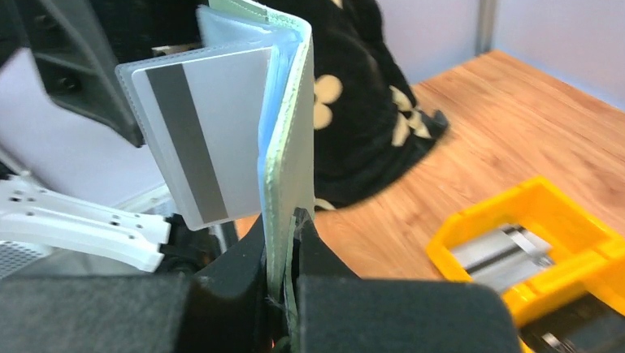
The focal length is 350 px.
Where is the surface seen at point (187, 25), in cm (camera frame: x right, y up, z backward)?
(-7.2, 8.7, -19.6)

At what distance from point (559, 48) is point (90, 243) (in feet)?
2.820

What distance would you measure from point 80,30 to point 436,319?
0.539 ft

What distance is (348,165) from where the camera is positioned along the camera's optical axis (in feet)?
1.906

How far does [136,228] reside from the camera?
17.24 inches

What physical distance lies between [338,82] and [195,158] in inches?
15.80

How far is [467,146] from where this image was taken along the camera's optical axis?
646mm

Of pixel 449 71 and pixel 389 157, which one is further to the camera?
pixel 449 71

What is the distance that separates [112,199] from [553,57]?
3.183 feet

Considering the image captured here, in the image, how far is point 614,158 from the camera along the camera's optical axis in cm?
55.8

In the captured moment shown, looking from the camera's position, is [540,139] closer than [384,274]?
No

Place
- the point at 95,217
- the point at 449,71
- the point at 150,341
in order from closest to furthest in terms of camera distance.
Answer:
1. the point at 150,341
2. the point at 95,217
3. the point at 449,71

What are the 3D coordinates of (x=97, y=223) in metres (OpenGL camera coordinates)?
(-0.260, -0.057, -0.412)

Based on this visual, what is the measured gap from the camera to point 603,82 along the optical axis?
63.5cm

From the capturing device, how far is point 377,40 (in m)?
0.577

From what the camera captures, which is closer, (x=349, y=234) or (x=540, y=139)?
(x=349, y=234)

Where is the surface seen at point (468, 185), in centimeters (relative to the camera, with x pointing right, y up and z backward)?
(26.0, -1.5, -58.9)

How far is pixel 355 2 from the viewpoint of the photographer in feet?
1.698

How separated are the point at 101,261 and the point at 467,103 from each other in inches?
31.42

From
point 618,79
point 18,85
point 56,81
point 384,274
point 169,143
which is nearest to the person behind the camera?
point 169,143

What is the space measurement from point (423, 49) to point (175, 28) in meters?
0.724

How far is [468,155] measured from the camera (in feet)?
2.075

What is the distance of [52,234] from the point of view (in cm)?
38.7
